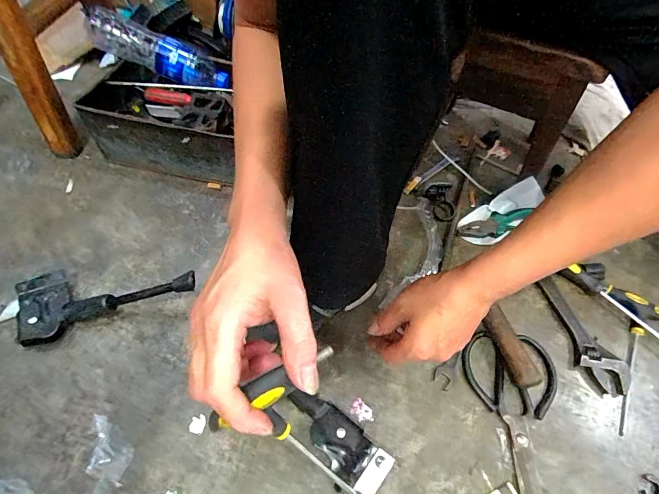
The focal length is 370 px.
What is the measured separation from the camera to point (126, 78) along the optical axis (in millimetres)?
646

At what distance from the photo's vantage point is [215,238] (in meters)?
0.596

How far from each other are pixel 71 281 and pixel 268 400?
0.417 m

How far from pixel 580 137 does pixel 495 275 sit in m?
0.603

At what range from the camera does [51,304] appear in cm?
49.3

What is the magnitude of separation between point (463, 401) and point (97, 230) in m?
0.596

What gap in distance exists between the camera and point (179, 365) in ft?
1.566

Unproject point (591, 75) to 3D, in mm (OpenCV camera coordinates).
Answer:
(320, -209, 430)

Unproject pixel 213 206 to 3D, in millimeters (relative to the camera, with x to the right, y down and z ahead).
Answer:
(-197, -71, 637)

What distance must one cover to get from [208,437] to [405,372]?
24.8cm

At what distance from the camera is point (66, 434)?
16.89 inches

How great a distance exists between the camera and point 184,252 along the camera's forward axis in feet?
1.903

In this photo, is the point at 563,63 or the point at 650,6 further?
the point at 563,63

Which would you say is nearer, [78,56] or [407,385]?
[407,385]

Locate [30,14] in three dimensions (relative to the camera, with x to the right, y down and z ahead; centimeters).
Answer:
(-45.0, -35.2, 56.5)

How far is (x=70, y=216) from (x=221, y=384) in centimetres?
52.8

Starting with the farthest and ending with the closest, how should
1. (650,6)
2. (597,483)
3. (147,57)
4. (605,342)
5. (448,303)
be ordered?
1. (147,57)
2. (605,342)
3. (597,483)
4. (650,6)
5. (448,303)

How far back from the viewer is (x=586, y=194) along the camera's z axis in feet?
0.871

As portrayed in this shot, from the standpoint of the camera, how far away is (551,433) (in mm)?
444

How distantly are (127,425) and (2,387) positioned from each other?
16.1 centimetres

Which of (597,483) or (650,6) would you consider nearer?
(650,6)

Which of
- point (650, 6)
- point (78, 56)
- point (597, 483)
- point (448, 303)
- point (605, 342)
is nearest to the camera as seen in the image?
point (448, 303)

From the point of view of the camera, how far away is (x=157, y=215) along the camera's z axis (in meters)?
0.615
